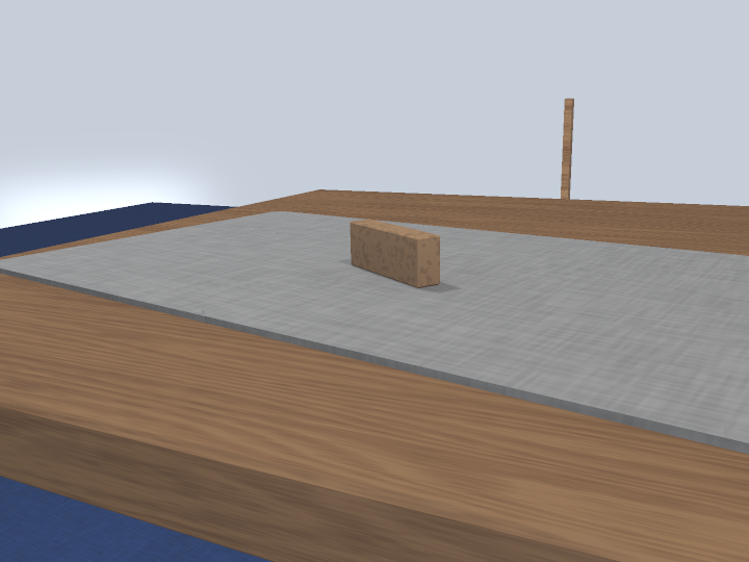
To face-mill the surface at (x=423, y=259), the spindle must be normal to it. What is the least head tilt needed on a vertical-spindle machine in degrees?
90
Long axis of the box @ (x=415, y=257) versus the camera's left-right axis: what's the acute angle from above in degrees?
59
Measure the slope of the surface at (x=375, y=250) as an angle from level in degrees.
90
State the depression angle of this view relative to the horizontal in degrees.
14
